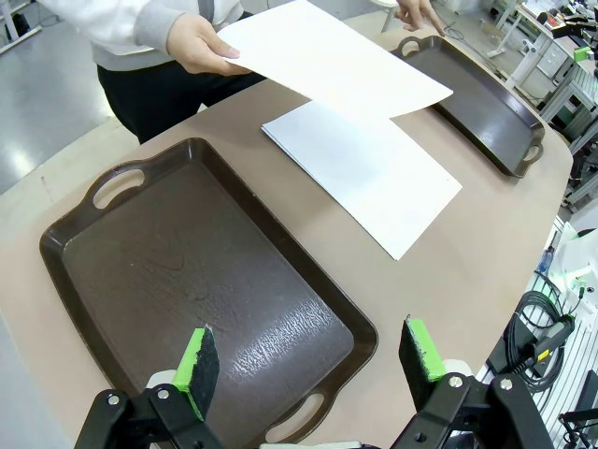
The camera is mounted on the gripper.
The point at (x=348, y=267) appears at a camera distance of 450 millimeters.
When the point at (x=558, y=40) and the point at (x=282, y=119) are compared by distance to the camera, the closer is the point at (x=282, y=119).
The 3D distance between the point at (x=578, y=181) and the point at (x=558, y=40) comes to 930 millimeters.
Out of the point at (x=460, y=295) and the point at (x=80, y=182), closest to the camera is the point at (x=460, y=295).
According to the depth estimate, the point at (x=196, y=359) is 108 millimeters from the camera.
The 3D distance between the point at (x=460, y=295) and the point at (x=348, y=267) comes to 183 millimeters.
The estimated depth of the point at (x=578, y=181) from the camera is 1662 millimeters.
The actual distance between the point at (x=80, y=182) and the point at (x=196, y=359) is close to 1648 millimeters.
